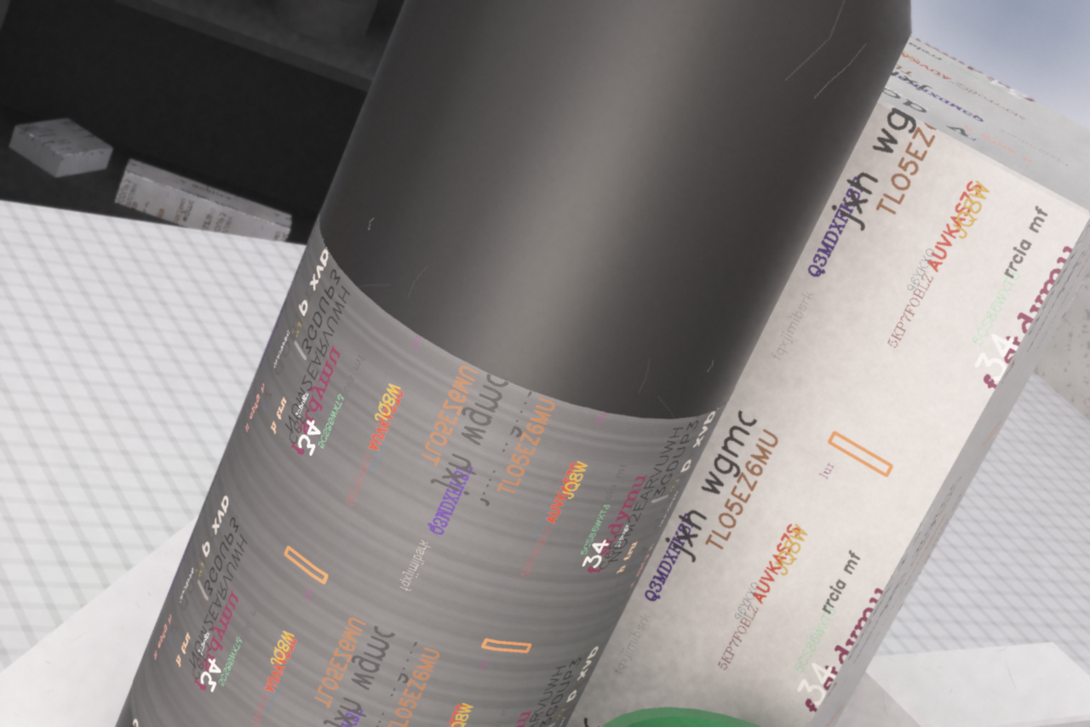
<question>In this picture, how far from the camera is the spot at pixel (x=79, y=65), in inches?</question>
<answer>100.6 inches.</answer>
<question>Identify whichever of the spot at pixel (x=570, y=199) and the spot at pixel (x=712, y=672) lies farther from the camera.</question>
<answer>The spot at pixel (x=712, y=672).</answer>
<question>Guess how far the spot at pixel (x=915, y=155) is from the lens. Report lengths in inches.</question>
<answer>18.0 inches.</answer>
